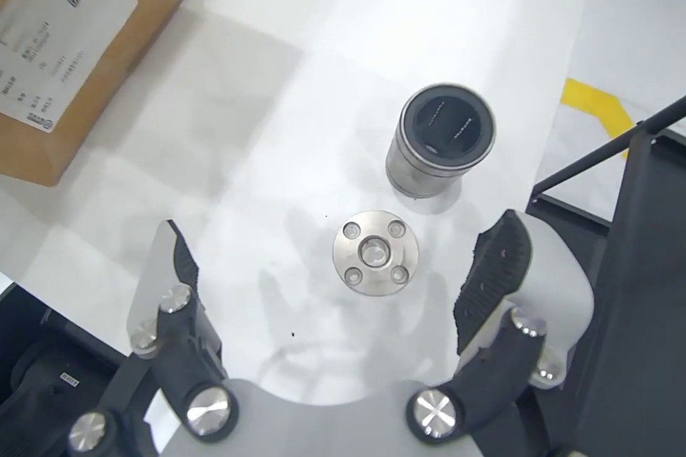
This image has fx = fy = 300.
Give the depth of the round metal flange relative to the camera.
8.4 inches.
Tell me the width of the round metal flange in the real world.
2.4 inches.
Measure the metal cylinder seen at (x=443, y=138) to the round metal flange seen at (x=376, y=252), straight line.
3.5 inches.
